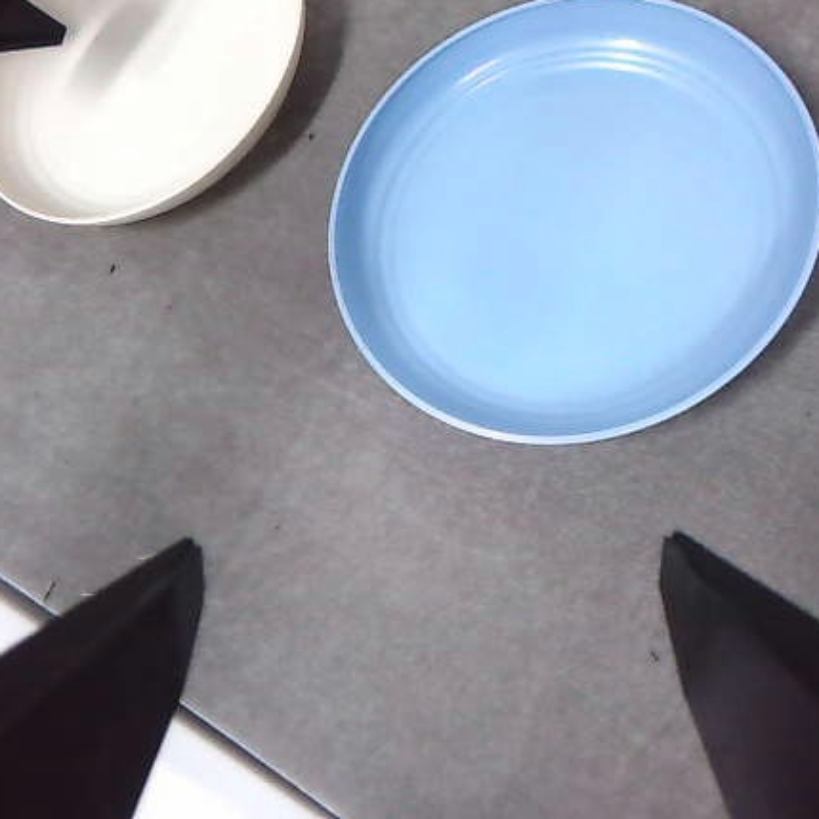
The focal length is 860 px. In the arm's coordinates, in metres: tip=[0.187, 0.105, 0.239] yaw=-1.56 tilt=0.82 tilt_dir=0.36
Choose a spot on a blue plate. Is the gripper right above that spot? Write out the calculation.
Blue plate: pixel (579, 210)
Where the gripper would land: (633, 655)
Gap right in the image ≈ -0.007 m
Gap up in the image ≈ 0.181 m
Image right, in the arm's axes = (cos(yaw), sin(yaw)) = (cos(-1.56), sin(-1.56)) = (0.011, -1.000)
Image up, in the arm's axes = (-sin(yaw), cos(yaw)) = (1.000, 0.011)
Move = gap right * image right + gap up * image up = -0.007 * (0.011, -1.000) + 0.181 * (1.000, 0.011) = (0.181, 0.009) m
Goal = tip + move = (0.187, 0.105) + (0.181, 0.009) = (0.368, 0.114) m
Distance to move = sqrt(0.181^2 + 0.009^2) = 0.181 m
Lined up (within 0.02 m)? 0.181 >= 0.02, so no
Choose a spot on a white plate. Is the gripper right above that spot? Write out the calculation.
White plate: pixel (140, 63)
Where the gripper would land: (633, 655)
Gap right in the image ≈ -0.239 m
Gap up in the image ≈ 0.306 m
Image right, in the arm's axes = (cos(yaw), sin(yaw)) = (cos(-1.56), sin(-1.56)) = (0.011, -1.000)
Image up, in the arm's axes = (-sin(yaw), cos(yaw)) = (1.000, 0.011)
Move = gap right * image right + gap up * image up = -0.239 * (0.011, -1.000) + 0.306 * (1.000, 0.011) = (0.303, 0.242) m
Goal = tip + move = (0.187, 0.105) + (0.303, 0.242) = (0.490, 0.347) m
Distance to move = sqrt(0.303^2 + 0.242^2) = 0.388 m
Lined up (within 0.02 m)? 0.388 >= 0.02, so no
